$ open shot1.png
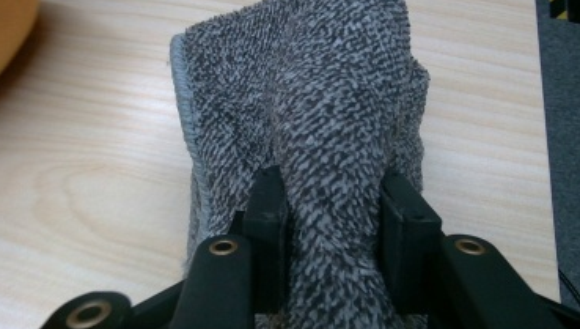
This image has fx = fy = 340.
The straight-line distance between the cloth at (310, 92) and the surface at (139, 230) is 10.6 cm.
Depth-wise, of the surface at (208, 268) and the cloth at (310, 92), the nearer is the surface at (208, 268).
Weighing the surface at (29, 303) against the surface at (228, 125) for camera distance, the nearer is the surface at (228, 125).
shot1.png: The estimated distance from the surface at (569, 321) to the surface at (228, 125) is 9.3 cm.
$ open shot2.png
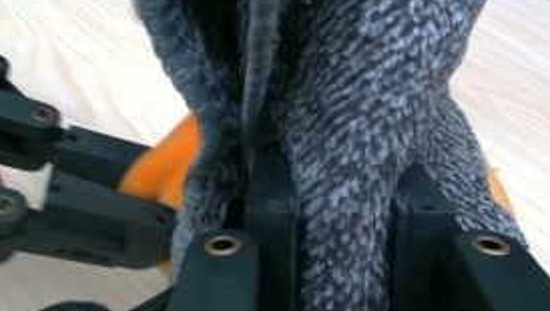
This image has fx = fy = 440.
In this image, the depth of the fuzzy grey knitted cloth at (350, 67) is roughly 7.4 cm.
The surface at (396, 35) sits 7.1 cm from the camera.
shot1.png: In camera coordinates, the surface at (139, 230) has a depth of 15.0 cm.
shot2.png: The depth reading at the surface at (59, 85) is 26.8 cm.
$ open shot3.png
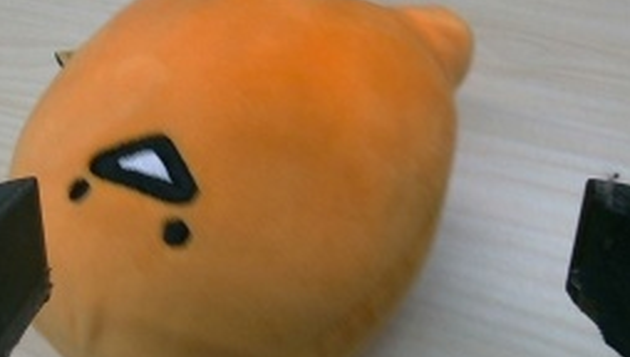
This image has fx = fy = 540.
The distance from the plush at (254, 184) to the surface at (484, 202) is 12.2 cm.
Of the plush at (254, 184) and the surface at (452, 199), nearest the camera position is the plush at (254, 184).
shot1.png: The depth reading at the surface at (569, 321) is 5.9 cm.
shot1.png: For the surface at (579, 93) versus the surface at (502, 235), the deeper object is the surface at (579, 93).
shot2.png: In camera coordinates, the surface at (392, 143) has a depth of 7.5 cm.
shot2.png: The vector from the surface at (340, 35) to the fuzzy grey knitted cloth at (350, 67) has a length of 0.6 cm.
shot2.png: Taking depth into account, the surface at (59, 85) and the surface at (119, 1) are 8.6 cm apart.
